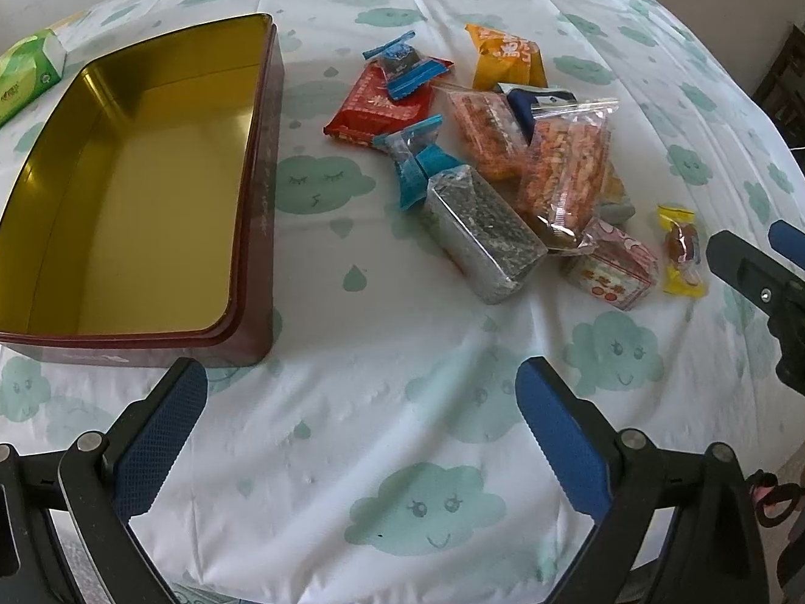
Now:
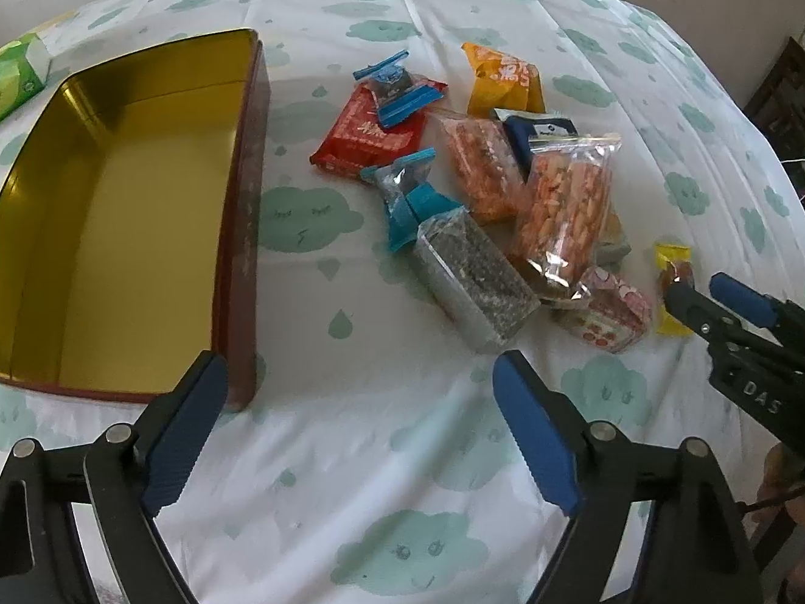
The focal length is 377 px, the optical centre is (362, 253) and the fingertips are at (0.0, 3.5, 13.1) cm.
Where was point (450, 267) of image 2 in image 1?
[459, 216]
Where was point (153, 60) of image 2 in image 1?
[170, 46]
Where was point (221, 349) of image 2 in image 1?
[239, 305]
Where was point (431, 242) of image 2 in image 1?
[440, 193]
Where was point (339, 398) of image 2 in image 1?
[354, 349]
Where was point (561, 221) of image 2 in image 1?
[564, 177]
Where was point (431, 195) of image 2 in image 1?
[439, 155]
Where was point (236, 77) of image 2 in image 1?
[251, 60]
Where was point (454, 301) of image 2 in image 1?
[464, 252]
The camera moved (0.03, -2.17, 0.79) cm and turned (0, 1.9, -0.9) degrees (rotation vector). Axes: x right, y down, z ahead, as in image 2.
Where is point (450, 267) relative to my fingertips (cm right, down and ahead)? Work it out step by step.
Match in image 1: (459, 216)
Lens distortion: small
Without the rotation = (459, 216) rotated by (0, -1.9, 0.9) degrees = (446, 218)
Shift in y = 218 − 267 = -49 px
Pixels from centre = 218 − 253 = -35 px
Depth = (focal length × move down − pixels from centre × move ahead) ÷ shift = (377 × (-2.17) − (-35) × 0.79) ÷ (-49) = (-818.09 − (-27.65)) ÷ (-49) = -790.44 ÷ (-49) = 16.1 cm
Right of the camera = (x − centre x) × depth ÷ focal length = (450 − 362) × 16.1 ÷ 377 = 3.8 cm
Down from the camera = (y − centre y) × depth ÷ focal length = (267 − 253) × 16.1 ÷ 377 = 0.6 cm
From the fingertips = (right, down, depth) − fingertips = (3.8, 0.6, 16.1) − (0.0, 3.5, 13.1) = (3.8, -2.9, 3.0) cm
Between the fingers? no
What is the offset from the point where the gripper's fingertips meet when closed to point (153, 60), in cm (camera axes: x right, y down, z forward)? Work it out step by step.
Match in image 1: (170, 46)
Lens distortion: too large to triangulate
Depth ≈ 22.5 cm
Right of the camera ≈ -15.8 cm
Down from the camera ≈ -14.5 cm
From the fingertips = (right, down, depth) − fingertips = (-15.8, -14.5, 22.5) − (0.0, 3.5, 13.1) = (-15.8, -18.0, 9.4) cm
Between the fingers? no
